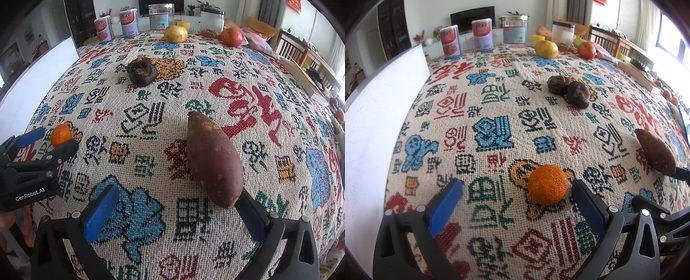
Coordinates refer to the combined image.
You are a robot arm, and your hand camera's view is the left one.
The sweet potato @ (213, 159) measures 3.8 cm across.
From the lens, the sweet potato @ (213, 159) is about 8.6 cm away.
